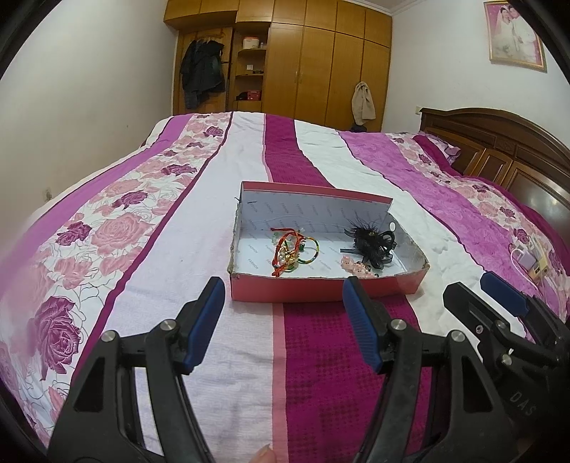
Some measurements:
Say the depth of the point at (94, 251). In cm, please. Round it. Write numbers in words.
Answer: Twenty-six centimetres.
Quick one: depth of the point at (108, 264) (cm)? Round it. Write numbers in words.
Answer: Twenty-five centimetres.
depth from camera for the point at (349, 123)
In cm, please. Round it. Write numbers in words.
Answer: Two hundred forty-nine centimetres.
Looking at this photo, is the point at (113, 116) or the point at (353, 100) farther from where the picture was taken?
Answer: The point at (353, 100).
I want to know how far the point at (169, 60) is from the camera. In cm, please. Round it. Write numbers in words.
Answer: Two hundred nine centimetres.
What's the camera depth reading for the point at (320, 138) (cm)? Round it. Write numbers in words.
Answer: One hundred seventeen centimetres.
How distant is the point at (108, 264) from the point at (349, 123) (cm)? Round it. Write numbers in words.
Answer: Two hundred eighty-seven centimetres.
